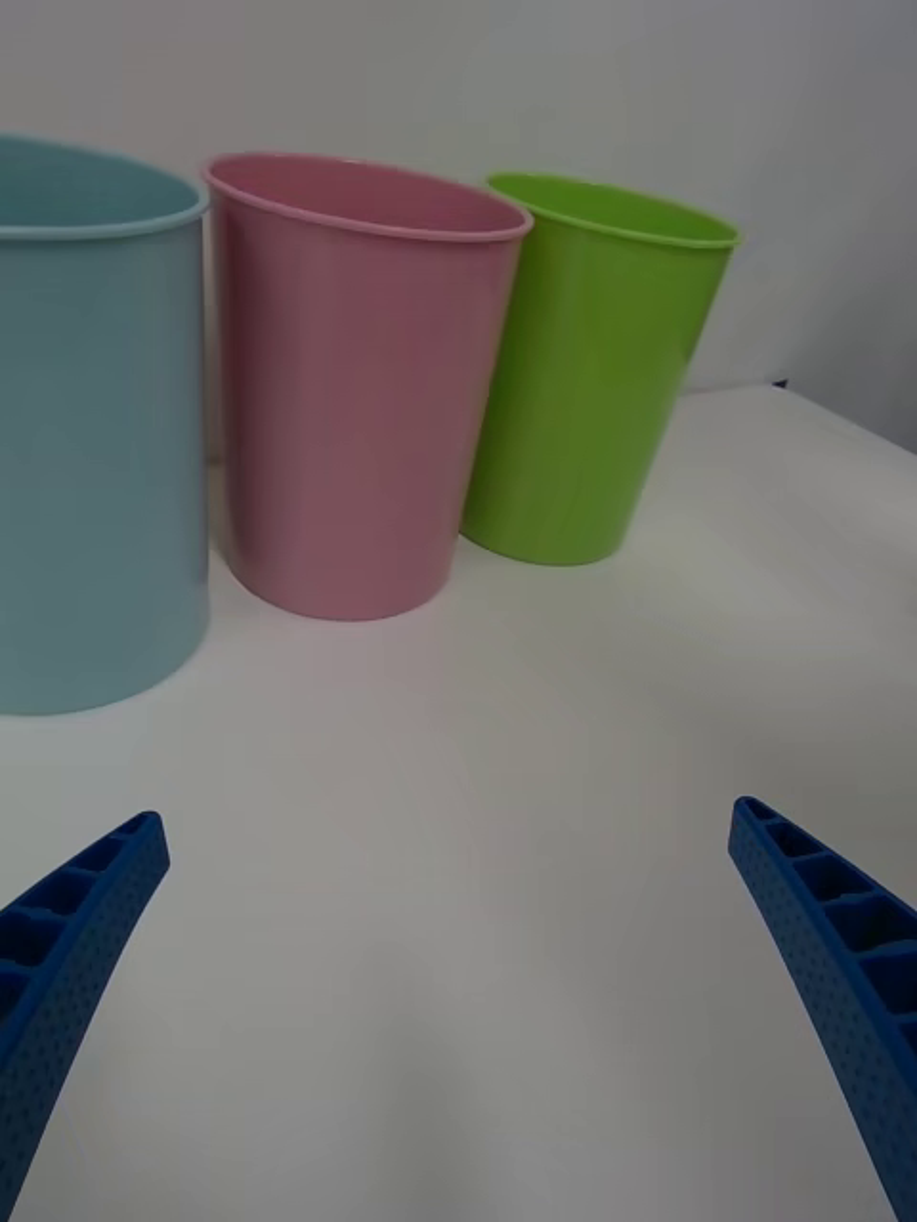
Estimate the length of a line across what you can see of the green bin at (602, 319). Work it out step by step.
Real size: about 26.3 cm
Opposite edges: (586, 561), (615, 188)
Size in pixels = sqrt((615 - 586)^2 + (561 - 188)^2) = 374 px
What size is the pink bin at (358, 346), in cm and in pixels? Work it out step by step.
Real size: about 26.2 cm
Opposite edges: (273, 601), (376, 164)
Size in pixels = sqrt((376 - 273)^2 + (601 - 164)^2) = 449 px
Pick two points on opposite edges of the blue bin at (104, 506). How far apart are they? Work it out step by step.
Real size: about 25.5 cm
Opposite edges: (104, 155), (104, 703)
Size in pixels = 703 - 155 = 548 px
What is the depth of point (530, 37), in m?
0.53
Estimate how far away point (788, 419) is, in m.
0.85
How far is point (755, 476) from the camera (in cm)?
71.5
